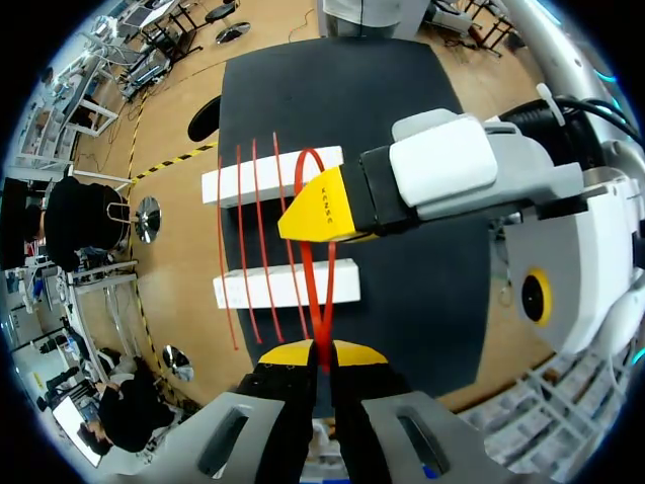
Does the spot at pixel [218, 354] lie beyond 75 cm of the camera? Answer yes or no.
yes

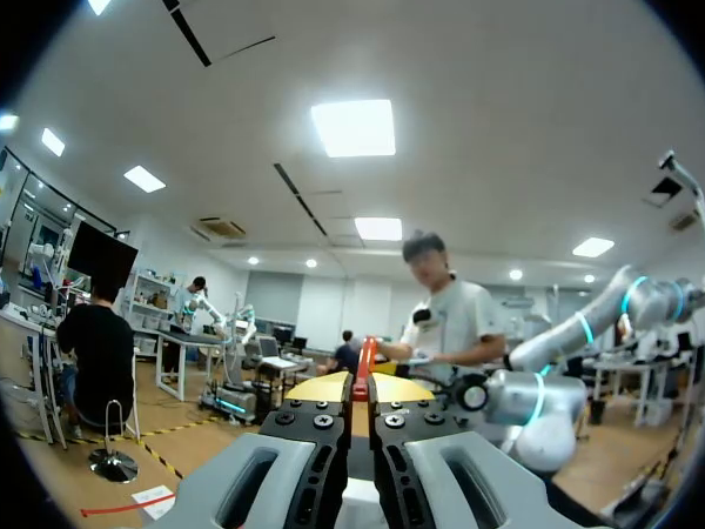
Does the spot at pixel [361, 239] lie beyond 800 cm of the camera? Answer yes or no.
no

